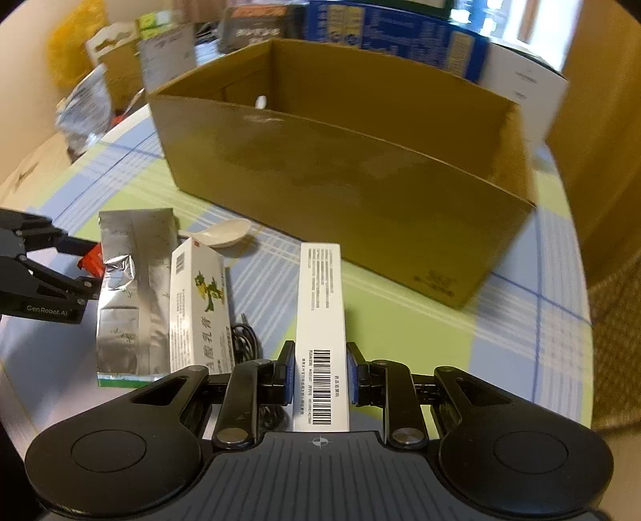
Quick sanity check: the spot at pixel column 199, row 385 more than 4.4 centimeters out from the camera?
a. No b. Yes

b

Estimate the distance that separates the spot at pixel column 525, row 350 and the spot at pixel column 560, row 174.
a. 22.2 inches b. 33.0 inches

a

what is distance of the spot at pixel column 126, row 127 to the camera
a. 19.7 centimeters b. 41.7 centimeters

b

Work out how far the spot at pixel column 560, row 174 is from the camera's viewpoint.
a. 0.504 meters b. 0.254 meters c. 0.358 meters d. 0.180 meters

a

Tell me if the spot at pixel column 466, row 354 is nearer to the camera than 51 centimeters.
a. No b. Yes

b

